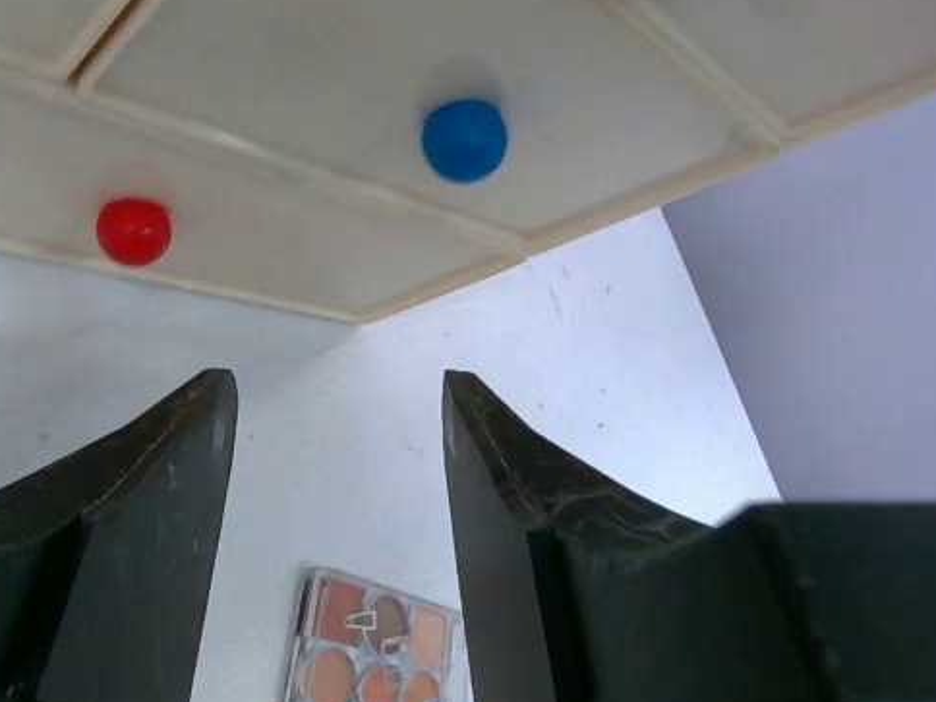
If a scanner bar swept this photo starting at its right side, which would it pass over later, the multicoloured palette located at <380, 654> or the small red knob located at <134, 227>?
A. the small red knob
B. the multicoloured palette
A
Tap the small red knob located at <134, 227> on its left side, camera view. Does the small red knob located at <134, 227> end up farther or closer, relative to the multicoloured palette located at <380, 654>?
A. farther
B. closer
B
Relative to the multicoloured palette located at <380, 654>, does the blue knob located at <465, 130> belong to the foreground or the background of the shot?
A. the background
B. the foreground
B
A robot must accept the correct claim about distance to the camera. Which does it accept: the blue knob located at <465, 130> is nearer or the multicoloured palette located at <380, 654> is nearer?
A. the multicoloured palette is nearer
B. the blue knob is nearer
B
